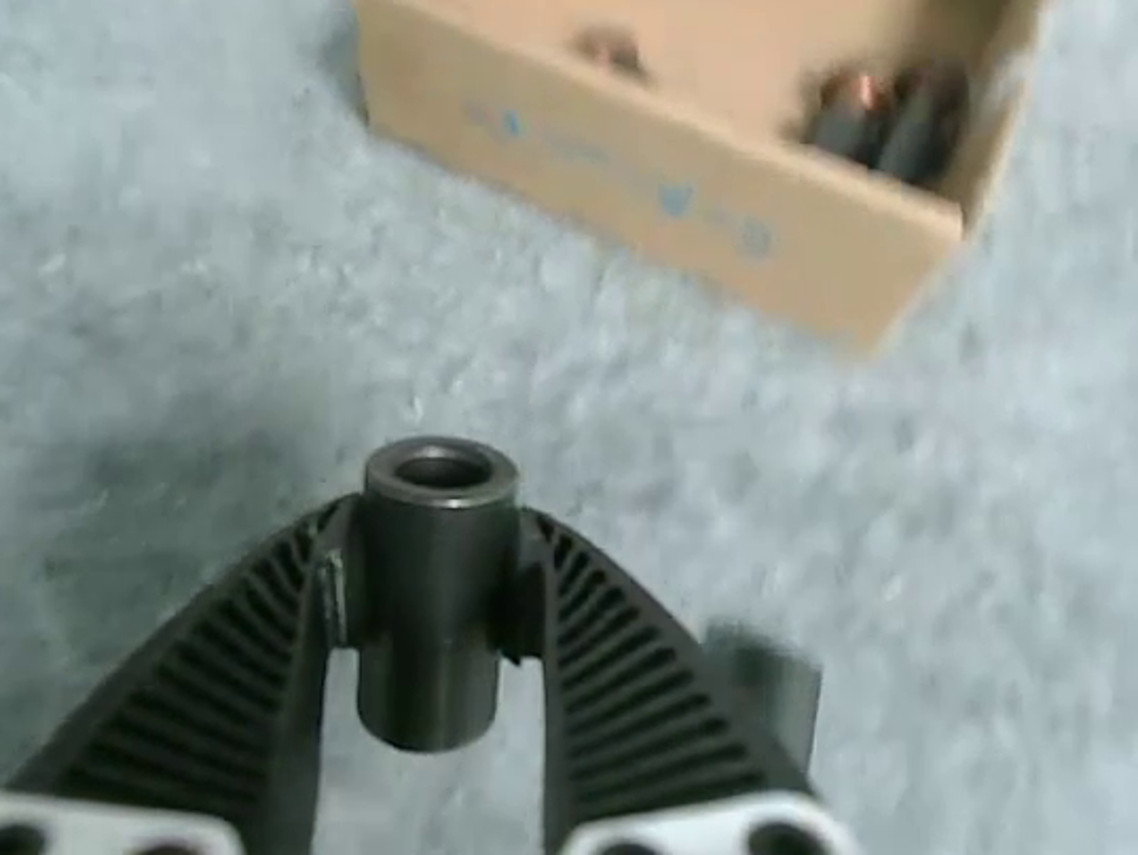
1. What's the actual width across the dark sleeve? (in m)
0.021 metres wide.
2. Give me a length estimate for the dark sleeve. (in m)
I'd say 0.038 metres.
3. What's the camera depth reading for the dark sleeve? (in m)
Approximately 0.110 metres.
